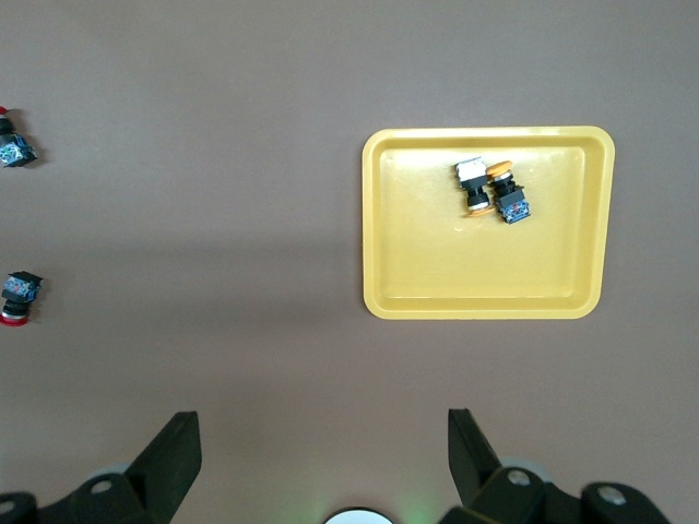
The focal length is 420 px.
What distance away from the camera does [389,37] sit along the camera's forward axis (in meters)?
0.559

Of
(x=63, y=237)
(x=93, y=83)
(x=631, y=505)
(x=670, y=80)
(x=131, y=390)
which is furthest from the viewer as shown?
(x=131, y=390)

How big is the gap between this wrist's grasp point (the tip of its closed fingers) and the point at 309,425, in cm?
55.4

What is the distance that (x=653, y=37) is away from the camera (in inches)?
21.40

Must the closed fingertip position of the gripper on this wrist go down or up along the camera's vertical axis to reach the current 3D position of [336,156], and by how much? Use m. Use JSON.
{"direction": "up", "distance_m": 0.210}

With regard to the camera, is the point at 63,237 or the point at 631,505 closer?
the point at 631,505

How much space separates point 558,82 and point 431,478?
624 millimetres

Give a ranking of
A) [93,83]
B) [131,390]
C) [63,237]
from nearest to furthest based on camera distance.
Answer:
1. [93,83]
2. [63,237]
3. [131,390]

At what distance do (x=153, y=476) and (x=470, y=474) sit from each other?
89 millimetres

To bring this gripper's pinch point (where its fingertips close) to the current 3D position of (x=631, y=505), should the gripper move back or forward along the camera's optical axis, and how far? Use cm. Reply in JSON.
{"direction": "back", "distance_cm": 7.3}

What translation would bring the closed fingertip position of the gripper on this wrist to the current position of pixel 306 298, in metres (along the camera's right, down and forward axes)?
(-0.058, -0.007, 0.473)

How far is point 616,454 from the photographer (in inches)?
26.10

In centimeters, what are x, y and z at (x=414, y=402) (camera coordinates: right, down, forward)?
(9.8, 21.7, 66.2)

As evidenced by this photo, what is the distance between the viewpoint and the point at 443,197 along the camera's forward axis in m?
0.598

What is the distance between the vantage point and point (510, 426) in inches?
26.07

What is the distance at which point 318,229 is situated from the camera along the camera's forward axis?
615mm

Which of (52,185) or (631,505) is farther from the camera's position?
(52,185)

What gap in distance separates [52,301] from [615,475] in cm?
93.4

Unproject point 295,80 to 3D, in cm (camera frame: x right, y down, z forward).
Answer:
(-7.7, -25.1, 57.5)

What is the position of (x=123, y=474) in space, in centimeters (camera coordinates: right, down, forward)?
(-6.3, 5.8, 11.5)

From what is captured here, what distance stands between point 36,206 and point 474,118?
652 mm

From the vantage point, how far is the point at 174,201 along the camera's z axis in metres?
0.616

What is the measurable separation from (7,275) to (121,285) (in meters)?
0.182

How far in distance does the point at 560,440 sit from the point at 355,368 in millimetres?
346

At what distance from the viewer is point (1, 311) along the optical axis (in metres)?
0.632

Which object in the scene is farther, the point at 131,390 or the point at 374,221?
the point at 131,390

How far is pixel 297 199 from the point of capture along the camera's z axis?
1.993 ft
